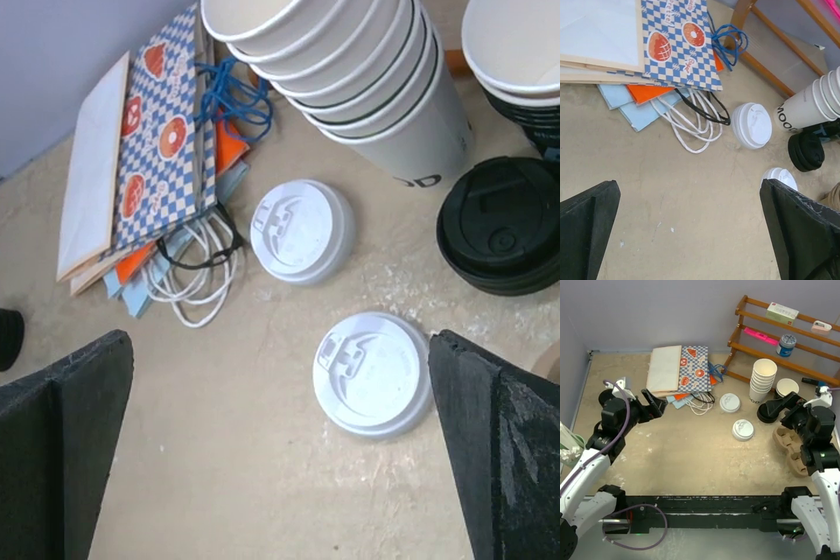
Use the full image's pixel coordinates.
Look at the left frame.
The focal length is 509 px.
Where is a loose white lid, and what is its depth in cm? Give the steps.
Location: (373, 370)
Edge pixels: (367, 312), (376, 437)
Apparent span = sqrt((376 - 367)^2 + (437 - 312)^2) = 125 px
Actual span: about 8.7 cm
Distance = focal length * actual span / apparent span = 509 * 8.7 / 125 = 35.4 cm
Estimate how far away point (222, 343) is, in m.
0.477
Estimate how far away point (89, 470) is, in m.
0.116
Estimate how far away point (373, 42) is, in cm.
24.3
